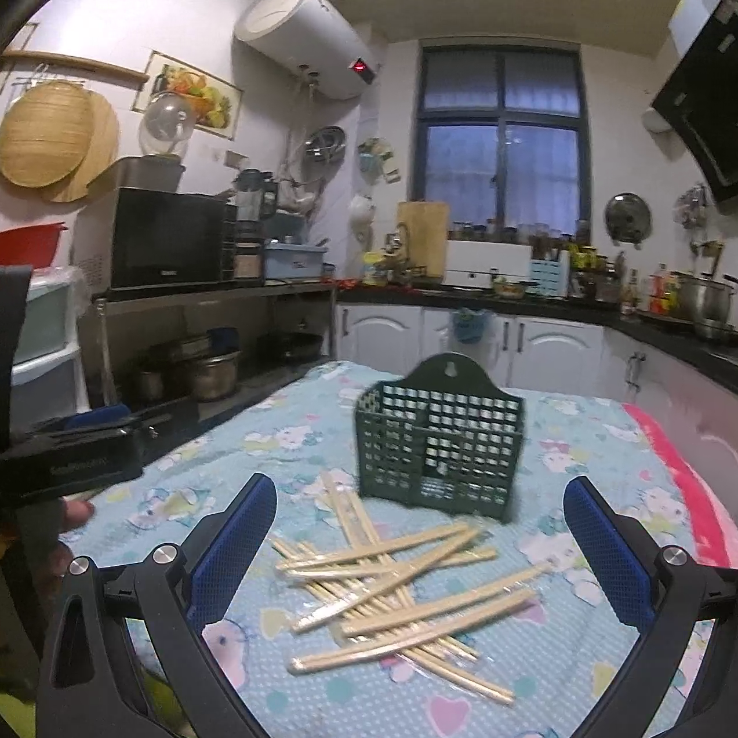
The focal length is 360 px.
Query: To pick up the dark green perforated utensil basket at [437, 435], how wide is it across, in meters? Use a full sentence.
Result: The width across the dark green perforated utensil basket at [437, 435] works out to 0.172 meters.
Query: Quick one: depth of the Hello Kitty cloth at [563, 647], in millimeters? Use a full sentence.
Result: Seen from the camera, the Hello Kitty cloth at [563, 647] lies at a depth of 194 millimeters.
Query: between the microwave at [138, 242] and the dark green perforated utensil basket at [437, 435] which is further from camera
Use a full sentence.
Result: Of the microwave at [138, 242] and the dark green perforated utensil basket at [437, 435], the camera is farther from the microwave.
